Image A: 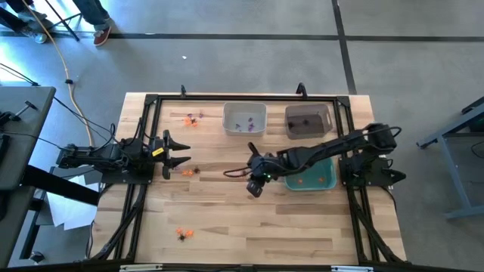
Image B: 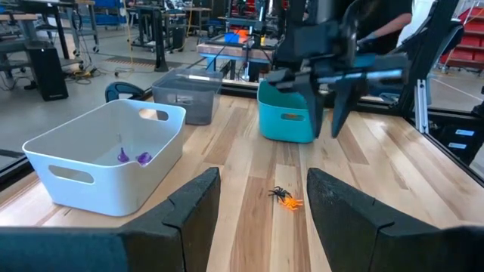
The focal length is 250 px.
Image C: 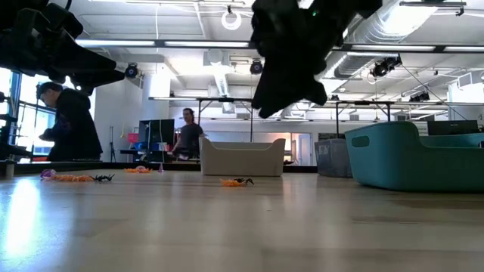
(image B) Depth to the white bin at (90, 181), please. ~29.1 centimeters
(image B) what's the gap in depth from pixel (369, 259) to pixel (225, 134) ~46.5 centimeters
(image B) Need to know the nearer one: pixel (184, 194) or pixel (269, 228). pixel (184, 194)
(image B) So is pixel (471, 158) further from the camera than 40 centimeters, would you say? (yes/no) yes
